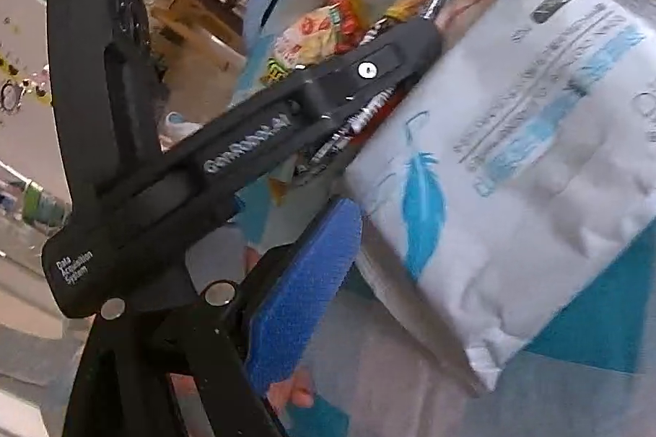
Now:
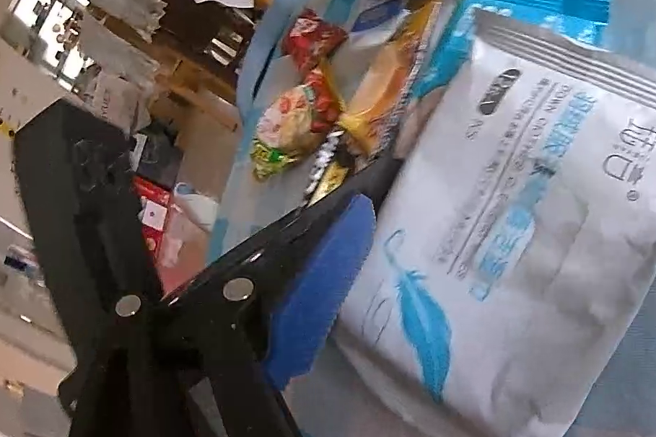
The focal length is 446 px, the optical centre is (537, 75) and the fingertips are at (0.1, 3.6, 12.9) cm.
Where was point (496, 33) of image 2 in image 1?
out of view
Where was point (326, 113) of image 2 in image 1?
[352, 36]
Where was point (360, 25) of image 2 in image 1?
out of view
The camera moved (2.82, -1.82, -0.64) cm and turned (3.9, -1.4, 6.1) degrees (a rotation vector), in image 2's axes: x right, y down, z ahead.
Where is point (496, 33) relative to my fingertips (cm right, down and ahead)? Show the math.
Same point in image 1: out of view, so can't triangulate
Estimated depth: about 14.6 cm
Right of the camera = (x - centre x) * depth / focal length = (496 - 537) * 14.6 / 446 = -1.3 cm
Down from the camera = (y - centre y) * depth / focal length = (33 - 75) * 14.6 / 446 = -1.4 cm
Offset = (right, down, depth) - fingertips = (-1.3, -1.4, 14.6) - (0.1, 3.6, 12.9) = (-1.4, -5.0, 1.7) cm
Would closing now pinch that exact spot? no
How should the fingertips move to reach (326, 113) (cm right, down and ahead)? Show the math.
Same point in image 1: (352, 36)
Lens distortion: too large to triangulate
Estimated depth: about 24.9 cm
Right of the camera: about -12.9 cm
Down from the camera: about 2.3 cm
Offset = (right, down, depth) - fingertips = (-12.9, 2.3, 24.9) - (0.1, 3.6, 12.9) = (-13.0, -1.3, 12.0) cm
Would closing now pinch that exact spot? no
